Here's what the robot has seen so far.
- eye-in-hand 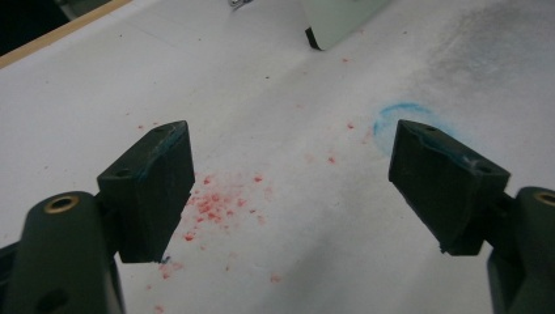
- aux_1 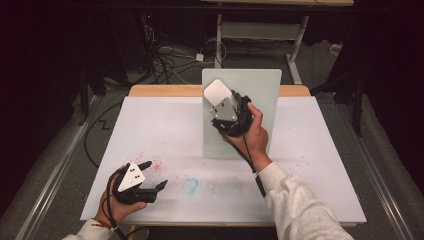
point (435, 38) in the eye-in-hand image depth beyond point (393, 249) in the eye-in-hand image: 90 millimetres
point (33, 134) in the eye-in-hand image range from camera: 240 millimetres
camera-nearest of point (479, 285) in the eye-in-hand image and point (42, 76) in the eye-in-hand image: point (479, 285) in the eye-in-hand image
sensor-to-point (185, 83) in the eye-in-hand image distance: 249 millimetres
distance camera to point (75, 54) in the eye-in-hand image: 319 millimetres
